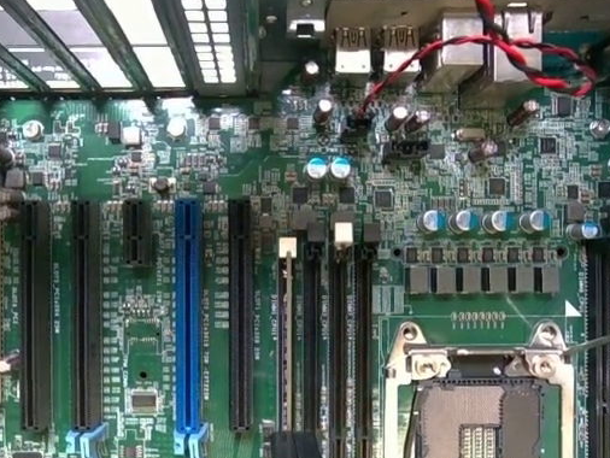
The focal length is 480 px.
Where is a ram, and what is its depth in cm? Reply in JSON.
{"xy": [288, 338], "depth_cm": 18.5}
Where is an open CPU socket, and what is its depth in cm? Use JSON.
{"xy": [481, 427], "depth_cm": 19.0}
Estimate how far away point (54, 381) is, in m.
0.191
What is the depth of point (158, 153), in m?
0.192
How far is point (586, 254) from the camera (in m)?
0.190
